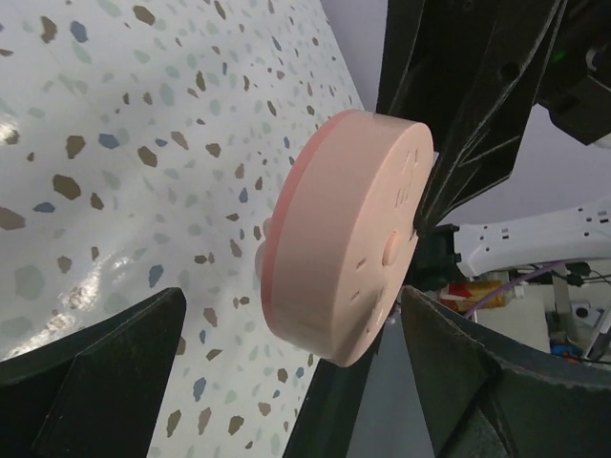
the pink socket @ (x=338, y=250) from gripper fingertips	4.7 cm
